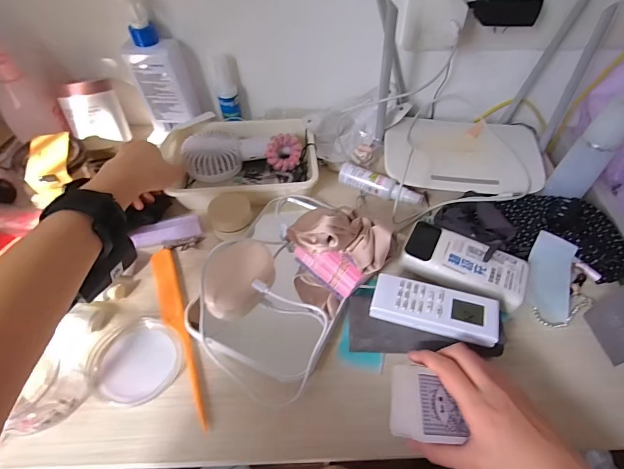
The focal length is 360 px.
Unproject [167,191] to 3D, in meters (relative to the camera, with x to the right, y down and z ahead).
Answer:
(-0.179, -0.053, 0.469)

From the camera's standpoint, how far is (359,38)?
625 mm

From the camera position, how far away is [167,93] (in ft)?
1.72

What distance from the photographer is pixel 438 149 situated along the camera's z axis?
0.54m

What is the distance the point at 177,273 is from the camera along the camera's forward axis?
1.409 feet

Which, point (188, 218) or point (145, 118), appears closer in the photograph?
point (188, 218)

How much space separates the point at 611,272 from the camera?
16.50 inches

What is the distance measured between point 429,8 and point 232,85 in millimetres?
283

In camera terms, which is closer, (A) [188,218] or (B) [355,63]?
(A) [188,218]

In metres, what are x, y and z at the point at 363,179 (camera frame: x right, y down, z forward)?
(0.072, -0.075, 0.493)

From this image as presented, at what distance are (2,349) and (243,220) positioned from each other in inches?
10.64

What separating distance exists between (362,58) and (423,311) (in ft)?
1.59

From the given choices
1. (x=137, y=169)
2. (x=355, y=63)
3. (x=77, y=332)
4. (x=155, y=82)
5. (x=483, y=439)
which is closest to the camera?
(x=483, y=439)

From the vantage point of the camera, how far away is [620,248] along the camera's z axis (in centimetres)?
43.3

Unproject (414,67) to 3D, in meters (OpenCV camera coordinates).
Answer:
(0.151, -0.244, 0.532)

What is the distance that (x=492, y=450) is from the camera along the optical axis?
0.829 feet

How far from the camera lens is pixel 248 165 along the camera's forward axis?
541 mm

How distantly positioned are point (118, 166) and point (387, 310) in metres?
0.28

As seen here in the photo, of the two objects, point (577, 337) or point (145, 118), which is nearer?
point (577, 337)

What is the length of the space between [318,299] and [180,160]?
0.27 m

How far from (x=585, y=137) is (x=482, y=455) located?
391 millimetres

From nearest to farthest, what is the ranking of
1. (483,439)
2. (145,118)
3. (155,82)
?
1. (483,439)
2. (155,82)
3. (145,118)

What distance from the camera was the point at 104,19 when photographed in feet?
1.78
